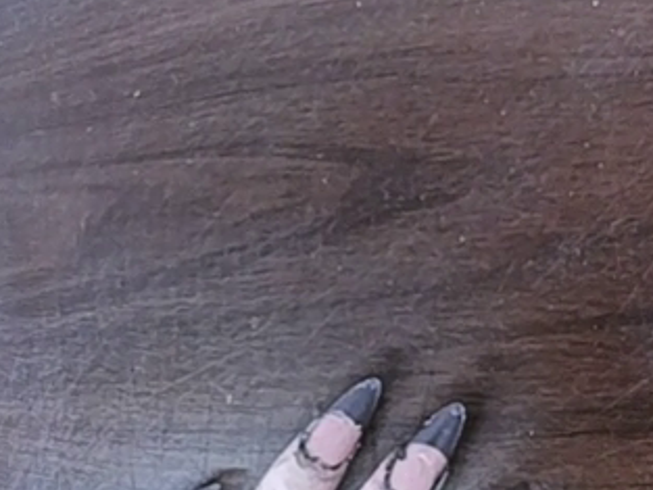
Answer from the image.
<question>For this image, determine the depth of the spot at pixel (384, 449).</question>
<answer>~15.2 centimetres</answer>
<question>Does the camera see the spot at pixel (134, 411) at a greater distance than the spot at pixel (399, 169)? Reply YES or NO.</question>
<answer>YES</answer>
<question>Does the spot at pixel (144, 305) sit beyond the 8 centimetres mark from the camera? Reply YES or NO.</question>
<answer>YES</answer>
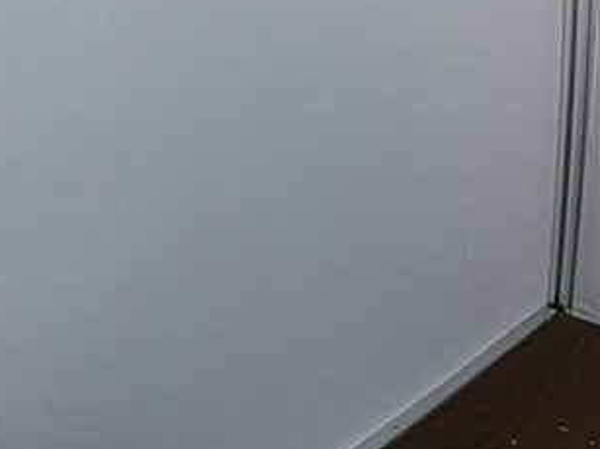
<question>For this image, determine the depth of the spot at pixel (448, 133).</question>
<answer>~65.7 centimetres</answer>
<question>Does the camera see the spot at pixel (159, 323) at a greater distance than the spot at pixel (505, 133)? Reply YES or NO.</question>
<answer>NO</answer>
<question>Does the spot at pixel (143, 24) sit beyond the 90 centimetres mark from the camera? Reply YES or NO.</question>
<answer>NO</answer>
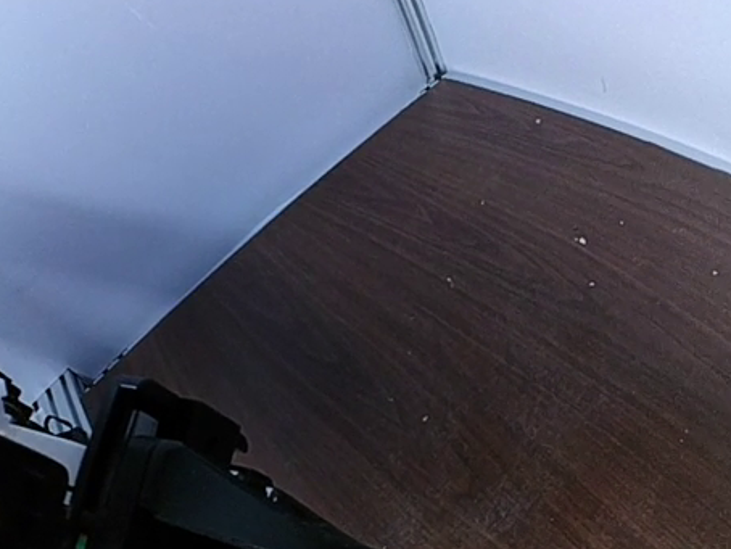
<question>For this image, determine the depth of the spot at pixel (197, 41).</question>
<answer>~60.6 centimetres</answer>
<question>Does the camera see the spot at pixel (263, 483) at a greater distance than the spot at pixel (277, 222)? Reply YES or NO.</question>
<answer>NO</answer>
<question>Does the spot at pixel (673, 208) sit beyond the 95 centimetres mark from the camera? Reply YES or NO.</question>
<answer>NO</answer>
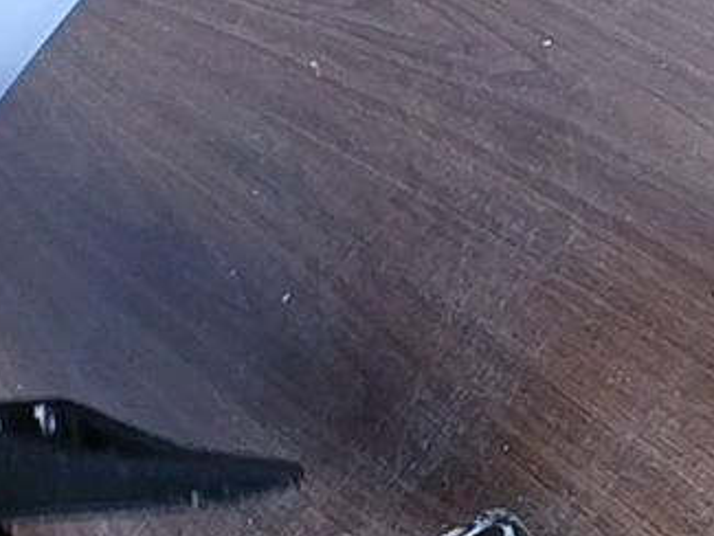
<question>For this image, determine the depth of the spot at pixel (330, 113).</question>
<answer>~43.0 centimetres</answer>
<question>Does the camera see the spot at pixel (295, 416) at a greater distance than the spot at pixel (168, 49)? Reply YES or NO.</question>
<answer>NO</answer>
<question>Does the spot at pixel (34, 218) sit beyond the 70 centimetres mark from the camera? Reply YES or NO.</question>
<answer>NO</answer>
